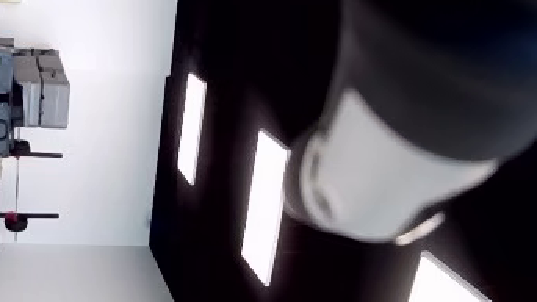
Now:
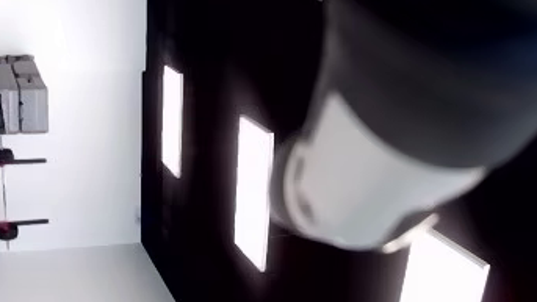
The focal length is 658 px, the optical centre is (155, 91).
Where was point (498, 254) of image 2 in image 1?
[497, 286]
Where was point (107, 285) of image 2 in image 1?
[111, 285]
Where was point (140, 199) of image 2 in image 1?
[152, 203]
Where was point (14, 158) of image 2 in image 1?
[31, 151]
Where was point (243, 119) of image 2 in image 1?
[261, 133]
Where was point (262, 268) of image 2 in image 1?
[266, 282]
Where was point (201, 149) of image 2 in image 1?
[217, 158]
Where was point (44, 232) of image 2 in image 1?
[53, 226]
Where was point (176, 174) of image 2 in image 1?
[190, 181]
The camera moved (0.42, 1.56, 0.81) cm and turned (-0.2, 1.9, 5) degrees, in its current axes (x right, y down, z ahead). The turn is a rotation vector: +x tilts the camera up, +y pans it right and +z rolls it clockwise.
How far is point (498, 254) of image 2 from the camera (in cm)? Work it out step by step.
Match in image 1: (497, 286)
Lens distortion: too large to triangulate
Estimated depth ≈ 202.6 cm
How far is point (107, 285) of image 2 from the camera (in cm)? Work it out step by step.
Match in image 1: (111, 285)
Lens distortion: too large to triangulate
Estimated depth ≈ 390.6 cm
